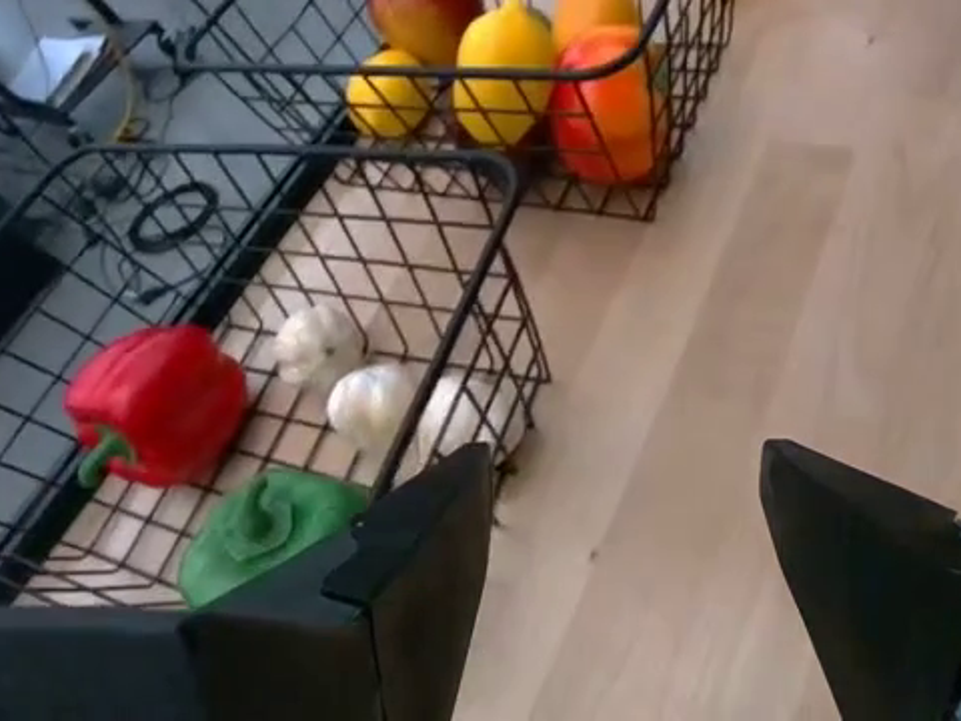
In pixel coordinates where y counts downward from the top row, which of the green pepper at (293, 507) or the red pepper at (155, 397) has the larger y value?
the green pepper

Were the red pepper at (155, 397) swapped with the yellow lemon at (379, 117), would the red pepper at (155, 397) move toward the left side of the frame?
no

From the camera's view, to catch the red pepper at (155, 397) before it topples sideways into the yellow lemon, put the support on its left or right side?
right

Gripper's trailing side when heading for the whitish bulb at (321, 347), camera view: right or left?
right

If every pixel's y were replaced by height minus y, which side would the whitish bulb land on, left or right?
left

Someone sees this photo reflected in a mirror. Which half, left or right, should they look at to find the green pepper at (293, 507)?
right

